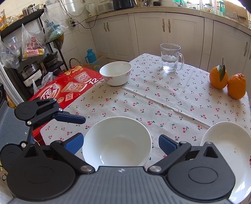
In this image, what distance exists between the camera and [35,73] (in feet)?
3.068

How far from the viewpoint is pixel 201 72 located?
0.388m

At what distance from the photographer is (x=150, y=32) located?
1.033m

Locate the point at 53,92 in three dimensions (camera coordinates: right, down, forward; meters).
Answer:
(-0.341, -0.075, 0.512)

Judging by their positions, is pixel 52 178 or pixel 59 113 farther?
pixel 59 113

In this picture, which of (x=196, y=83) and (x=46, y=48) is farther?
(x=46, y=48)

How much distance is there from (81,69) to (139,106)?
1.491 ft

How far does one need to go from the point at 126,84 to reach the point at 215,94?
32.2cm

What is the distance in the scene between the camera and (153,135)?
0.250 m

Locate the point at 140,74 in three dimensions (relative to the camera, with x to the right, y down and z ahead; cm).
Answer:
(7.2, -12.9, 43.1)

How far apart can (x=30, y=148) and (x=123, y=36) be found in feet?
5.086

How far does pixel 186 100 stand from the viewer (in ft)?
1.001

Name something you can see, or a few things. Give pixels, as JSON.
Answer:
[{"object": "flowered bowl", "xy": [115, 73]}]

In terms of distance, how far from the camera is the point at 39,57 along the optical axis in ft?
3.660

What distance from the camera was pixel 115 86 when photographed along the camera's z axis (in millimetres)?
394

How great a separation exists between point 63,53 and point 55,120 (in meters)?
1.512

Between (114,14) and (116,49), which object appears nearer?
(114,14)

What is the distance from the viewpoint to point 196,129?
0.237 metres
